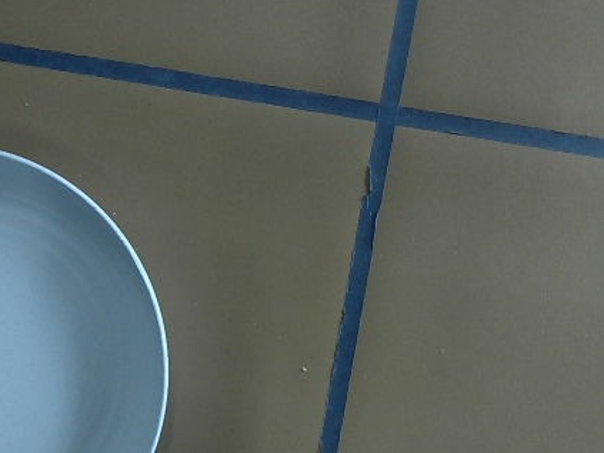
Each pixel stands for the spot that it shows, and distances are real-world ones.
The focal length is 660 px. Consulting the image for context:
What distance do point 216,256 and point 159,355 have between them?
6.0 centimetres

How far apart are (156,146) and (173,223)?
0.139ft

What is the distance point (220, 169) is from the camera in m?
0.353

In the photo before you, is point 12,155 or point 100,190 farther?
point 100,190

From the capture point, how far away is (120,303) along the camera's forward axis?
0.338 m

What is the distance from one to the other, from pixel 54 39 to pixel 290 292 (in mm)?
186

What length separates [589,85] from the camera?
0.350 meters

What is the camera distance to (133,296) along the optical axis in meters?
0.334

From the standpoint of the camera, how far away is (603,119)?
35.0cm

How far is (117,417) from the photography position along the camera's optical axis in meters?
0.337

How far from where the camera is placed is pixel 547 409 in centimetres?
34.5

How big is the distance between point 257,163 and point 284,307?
7.8cm

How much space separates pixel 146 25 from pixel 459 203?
7.56 inches

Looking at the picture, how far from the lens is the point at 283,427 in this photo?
0.348m

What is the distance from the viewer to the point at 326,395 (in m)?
0.348

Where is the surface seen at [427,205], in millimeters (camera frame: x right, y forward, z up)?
(66, 350, 11)

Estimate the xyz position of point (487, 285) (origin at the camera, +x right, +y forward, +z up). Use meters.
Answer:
(0.098, 0.348, -0.031)

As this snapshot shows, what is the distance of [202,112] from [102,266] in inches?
3.82

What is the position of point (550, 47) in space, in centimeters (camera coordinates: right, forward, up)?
(13.0, 35.1, 9.3)

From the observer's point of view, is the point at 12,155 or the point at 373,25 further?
the point at 373,25
